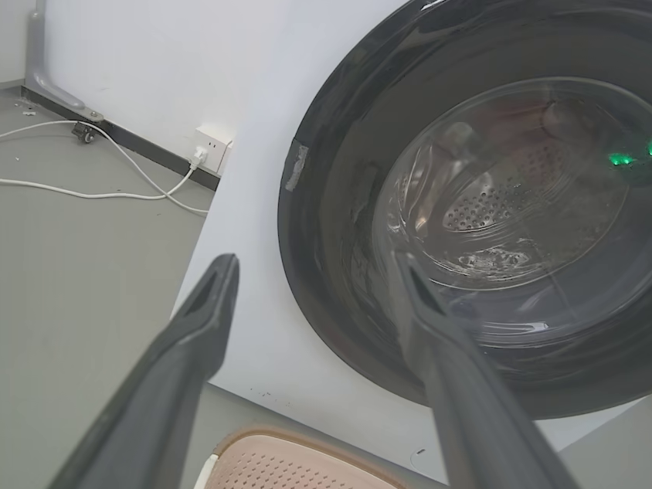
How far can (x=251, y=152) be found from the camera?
38.4 cm

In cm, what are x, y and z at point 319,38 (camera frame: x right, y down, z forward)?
(-0.6, -17.7, 31.9)

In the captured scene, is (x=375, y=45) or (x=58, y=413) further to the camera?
(x=58, y=413)

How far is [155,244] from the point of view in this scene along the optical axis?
0.85m

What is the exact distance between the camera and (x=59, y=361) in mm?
569

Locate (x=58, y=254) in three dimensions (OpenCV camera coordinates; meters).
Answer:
(-0.517, 0.019, 0.716)

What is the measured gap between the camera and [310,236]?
397 millimetres

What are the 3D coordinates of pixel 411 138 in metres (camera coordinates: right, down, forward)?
(0.080, -0.100, 0.356)

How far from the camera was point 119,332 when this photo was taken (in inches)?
25.55

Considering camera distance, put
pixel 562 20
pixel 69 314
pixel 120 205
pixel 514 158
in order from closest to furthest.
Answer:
pixel 562 20
pixel 514 158
pixel 69 314
pixel 120 205

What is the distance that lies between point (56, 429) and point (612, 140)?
0.74m

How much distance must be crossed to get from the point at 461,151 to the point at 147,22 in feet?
2.90

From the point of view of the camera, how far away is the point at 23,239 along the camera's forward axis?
2.326 ft

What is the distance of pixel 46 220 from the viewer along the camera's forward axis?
2.520 ft

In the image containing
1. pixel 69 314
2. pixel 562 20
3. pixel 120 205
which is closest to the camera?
pixel 562 20

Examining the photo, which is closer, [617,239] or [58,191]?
[617,239]

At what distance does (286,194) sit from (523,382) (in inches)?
14.33

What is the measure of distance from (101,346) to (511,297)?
0.62 meters

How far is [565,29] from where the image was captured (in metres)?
0.28

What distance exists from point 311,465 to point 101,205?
0.74 metres

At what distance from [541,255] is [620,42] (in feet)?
0.79

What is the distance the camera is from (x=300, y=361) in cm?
54.8

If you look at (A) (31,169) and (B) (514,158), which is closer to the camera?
(B) (514,158)
